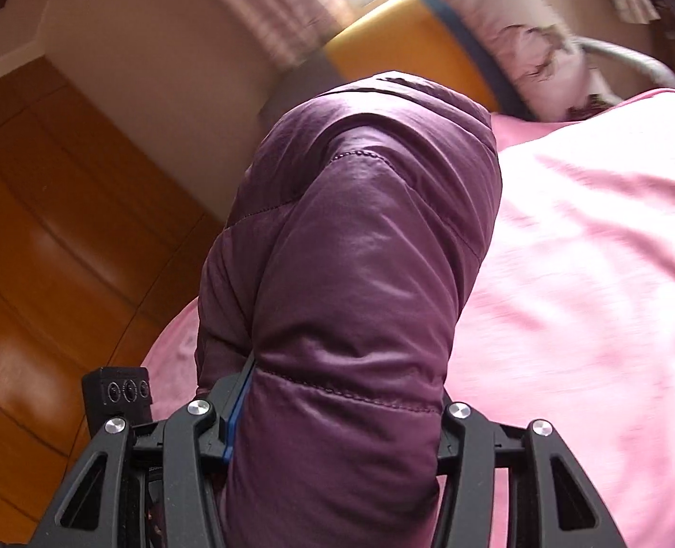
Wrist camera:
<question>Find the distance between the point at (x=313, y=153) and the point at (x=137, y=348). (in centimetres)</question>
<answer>Approx. 158.0 cm</answer>
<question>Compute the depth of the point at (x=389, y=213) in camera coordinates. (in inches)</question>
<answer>Approx. 3.3 in</answer>
